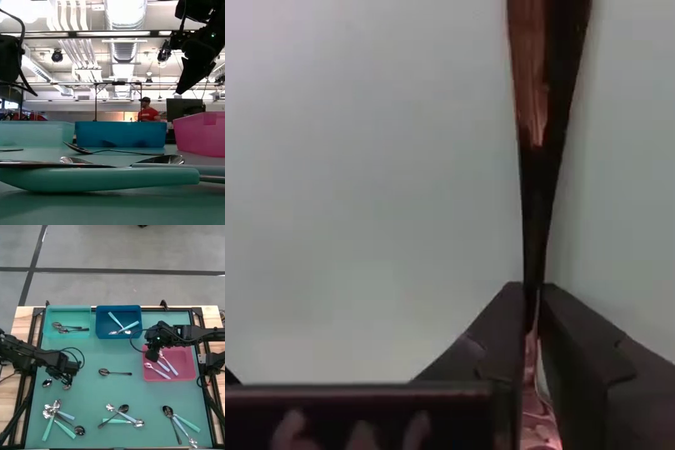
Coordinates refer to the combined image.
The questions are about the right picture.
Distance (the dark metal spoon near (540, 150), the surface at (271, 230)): 9.6 cm
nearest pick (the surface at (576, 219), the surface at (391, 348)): the surface at (576, 219)
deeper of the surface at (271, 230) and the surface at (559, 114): the surface at (271, 230)
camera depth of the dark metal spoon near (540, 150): 8.8 cm
